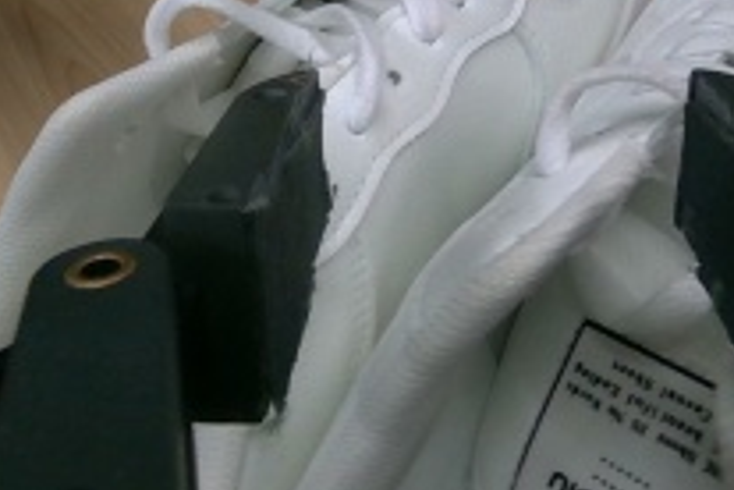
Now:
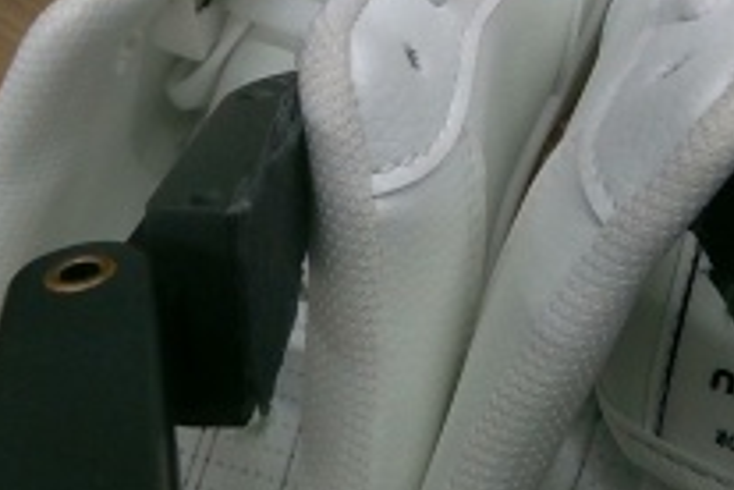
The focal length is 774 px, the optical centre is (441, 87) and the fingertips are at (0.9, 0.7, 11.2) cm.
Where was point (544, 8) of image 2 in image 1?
[484, 133]
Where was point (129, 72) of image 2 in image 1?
[129, 150]
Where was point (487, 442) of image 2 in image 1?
[339, 462]
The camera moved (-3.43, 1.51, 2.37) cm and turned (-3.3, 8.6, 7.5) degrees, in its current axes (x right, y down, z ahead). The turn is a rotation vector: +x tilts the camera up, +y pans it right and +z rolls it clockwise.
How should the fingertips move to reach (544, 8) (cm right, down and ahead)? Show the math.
Same point in image 1: (484, 133)
Lens distortion: small
Without the rotation = (484, 133) rotated by (3.3, -8.6, -7.5) degrees = (371, 90)
Shift in x = 371 - 544 = -173 px
Pixels from centre = 371 - 441 = -70 px
Depth = (focal length * move right - pixels from centre * move ahead) / shift = (774 * (-3.43) - (-70) * 2.37) / (-173) = (-2654.82 - (-165.9)) / (-173) = -2488.92 / (-173) = 14.4 cm
Right of the camera = (x - centre x) * depth / focal length = (544 - 441) * 14.4 / 774 = 1.9 cm
Down from the camera = (y - centre y) * depth / focal length = (8 - 87) * 14.4 / 774 = -1.5 cm
From the fingertips = (right, down, depth) - fingertips = (1.9, -1.5, 14.4) - (0.9, 0.7, 11.2) = (1.0, -2.2, 3.2) cm
Would the fingertips close on that exact spot? no
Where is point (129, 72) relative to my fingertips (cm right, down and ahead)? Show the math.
Same point in image 1: (129, 150)
Lens distortion: small
Without the rotation = (129, 150) rotated by (3.3, -8.6, -7.5) degrees = (-5, 159)
Shift in x = -5 - 129 = -134 px
Pixels from centre = -5 - 441 = -446 px
Depth = (focal length * move right - pixels from centre * move ahead) / shift = (774 * (-3.43) - (-446) * 2.37) / (-134) = (-2654.82 - (-1057.02)) / (-134) = -1597.8 / (-134) = 11.9 cm
Right of the camera = (x - centre x) * depth / focal length = (129 - 441) * 11.9 / 774 = -4.8 cm
Down from the camera = (y - centre y) * depth / focal length = (72 - 87) * 11.9 / 774 = -0.2 cm
From the fingertips = (right, down, depth) - fingertips = (-4.8, -0.2, 11.9) - (0.9, 0.7, 11.2) = (-5.7, -0.9, 0.7) cm
Would the fingertips close on that exact spot? no
